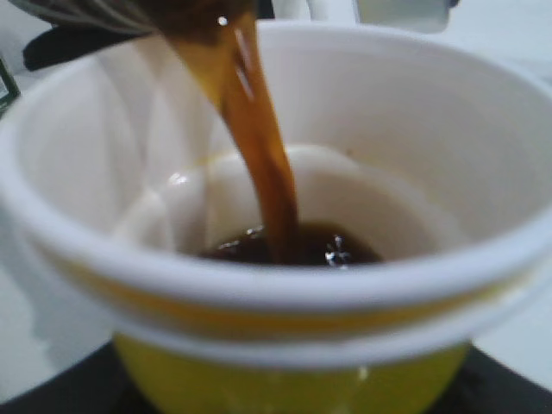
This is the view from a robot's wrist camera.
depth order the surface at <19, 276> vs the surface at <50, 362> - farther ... the surface at <19, 276>
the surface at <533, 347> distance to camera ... 15.1cm
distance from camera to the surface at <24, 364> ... 16.4cm
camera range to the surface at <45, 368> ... 16.1cm
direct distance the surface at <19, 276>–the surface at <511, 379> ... 20.5cm
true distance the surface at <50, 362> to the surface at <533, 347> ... 17.7cm
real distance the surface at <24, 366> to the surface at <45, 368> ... 0.9cm
